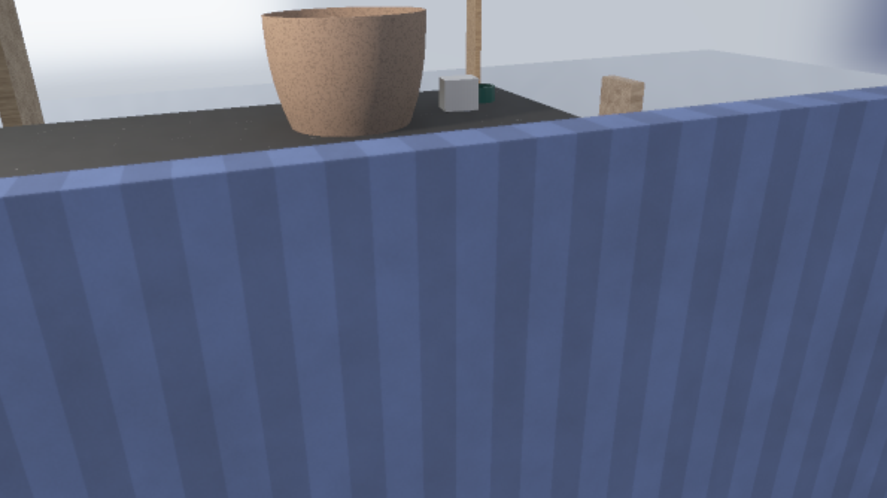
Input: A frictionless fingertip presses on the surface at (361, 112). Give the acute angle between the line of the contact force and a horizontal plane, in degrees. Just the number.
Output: 16
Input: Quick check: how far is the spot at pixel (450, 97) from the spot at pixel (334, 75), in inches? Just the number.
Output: 10
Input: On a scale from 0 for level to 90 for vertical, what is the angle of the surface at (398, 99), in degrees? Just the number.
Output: 76
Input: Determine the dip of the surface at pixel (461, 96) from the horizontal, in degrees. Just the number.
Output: 90
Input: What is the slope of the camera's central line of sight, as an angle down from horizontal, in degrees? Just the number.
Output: 23
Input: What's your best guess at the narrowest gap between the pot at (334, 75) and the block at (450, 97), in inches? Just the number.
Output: 2
